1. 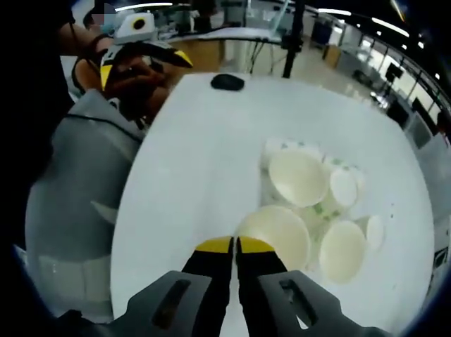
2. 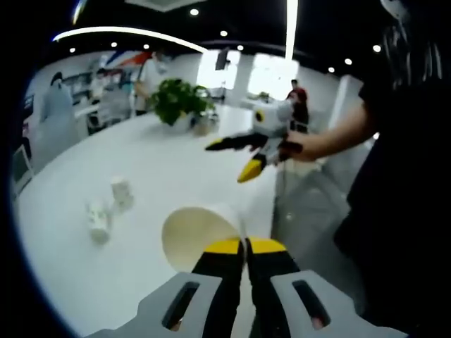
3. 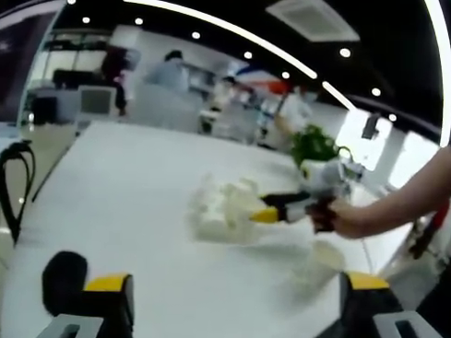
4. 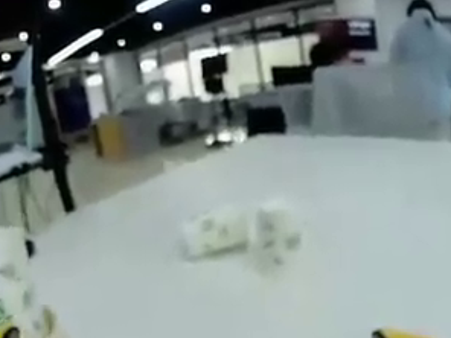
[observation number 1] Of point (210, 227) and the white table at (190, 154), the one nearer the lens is point (210, 227).
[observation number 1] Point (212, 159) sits 256 millimeters from the camera.
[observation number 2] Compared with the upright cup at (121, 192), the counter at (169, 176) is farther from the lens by 177 millimeters.
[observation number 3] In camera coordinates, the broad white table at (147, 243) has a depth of 295 millimeters.
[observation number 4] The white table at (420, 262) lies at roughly 333 millimeters from the camera.
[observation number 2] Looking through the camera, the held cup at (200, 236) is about 100 millimeters away.
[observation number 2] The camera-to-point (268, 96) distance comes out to 4251 millimeters.
